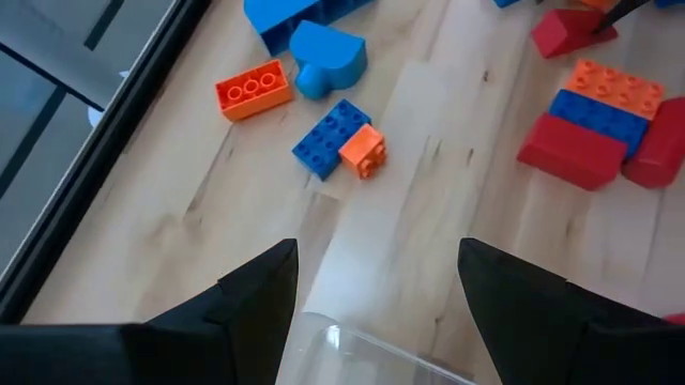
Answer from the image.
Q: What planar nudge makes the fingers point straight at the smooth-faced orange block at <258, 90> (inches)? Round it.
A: The horizontal and vertical correction to target the smooth-faced orange block at <258, 90> is 3 in to the left and 2 in up.
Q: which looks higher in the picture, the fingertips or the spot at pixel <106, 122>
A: The spot at pixel <106, 122> is higher in the picture.
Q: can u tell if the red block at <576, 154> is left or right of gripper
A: For alignment with the red block at <576, 154>, the direction of travel is right.
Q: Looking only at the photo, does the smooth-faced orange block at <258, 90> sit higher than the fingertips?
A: Yes.
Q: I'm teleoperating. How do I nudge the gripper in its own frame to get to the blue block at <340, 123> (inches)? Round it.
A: I can touch the blue block at <340, 123> with my fingertips by moving 1 in to the left, 1 in up and 8 in forward.
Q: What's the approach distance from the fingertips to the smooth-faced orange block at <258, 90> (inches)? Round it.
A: The approach-axis offset between the TCP and the smooth-faced orange block at <258, 90> is 9 in.
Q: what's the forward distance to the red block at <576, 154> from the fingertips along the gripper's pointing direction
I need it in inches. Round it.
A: The approach-axis offset between the TCP and the red block at <576, 154> is 6 in.
